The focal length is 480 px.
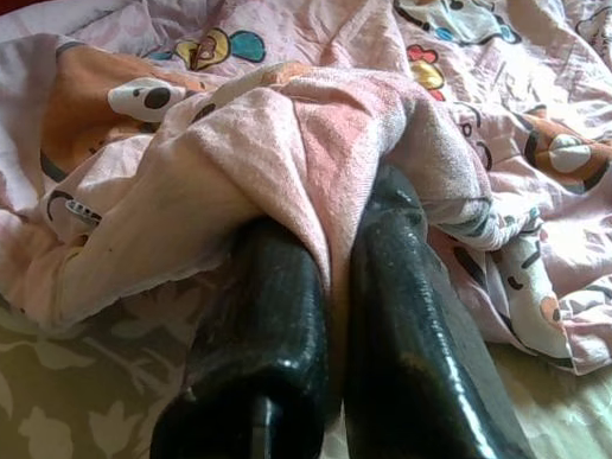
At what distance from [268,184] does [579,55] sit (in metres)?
0.772

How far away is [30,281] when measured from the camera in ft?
1.010

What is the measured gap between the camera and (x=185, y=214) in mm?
75

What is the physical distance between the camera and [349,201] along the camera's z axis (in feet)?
0.228

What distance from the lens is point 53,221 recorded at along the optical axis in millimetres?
291

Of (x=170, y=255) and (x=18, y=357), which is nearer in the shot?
(x=170, y=255)

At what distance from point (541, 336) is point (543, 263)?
61 mm

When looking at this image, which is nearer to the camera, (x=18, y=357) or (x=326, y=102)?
(x=326, y=102)

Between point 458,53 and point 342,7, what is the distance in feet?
0.570

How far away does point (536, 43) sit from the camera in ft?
2.351

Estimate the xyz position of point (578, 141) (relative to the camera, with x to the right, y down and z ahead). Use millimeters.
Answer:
(274, -88, 481)

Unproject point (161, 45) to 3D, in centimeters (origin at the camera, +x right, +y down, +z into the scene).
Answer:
(-16.8, -21.3, 54.2)

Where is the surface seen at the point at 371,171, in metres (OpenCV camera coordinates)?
(0.010, -0.009, 0.076)

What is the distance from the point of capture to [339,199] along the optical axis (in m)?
0.069

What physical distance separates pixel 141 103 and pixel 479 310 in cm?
30.3

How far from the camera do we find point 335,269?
65mm

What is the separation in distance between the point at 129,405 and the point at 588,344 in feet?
1.116

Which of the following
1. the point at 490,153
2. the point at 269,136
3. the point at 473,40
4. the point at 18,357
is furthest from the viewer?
the point at 473,40

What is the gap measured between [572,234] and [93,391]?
41.9cm

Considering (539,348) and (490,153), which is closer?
(539,348)

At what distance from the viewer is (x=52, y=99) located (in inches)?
13.60

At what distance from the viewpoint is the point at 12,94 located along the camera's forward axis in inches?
14.06

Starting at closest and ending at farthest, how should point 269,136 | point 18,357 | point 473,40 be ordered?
1. point 269,136
2. point 18,357
3. point 473,40
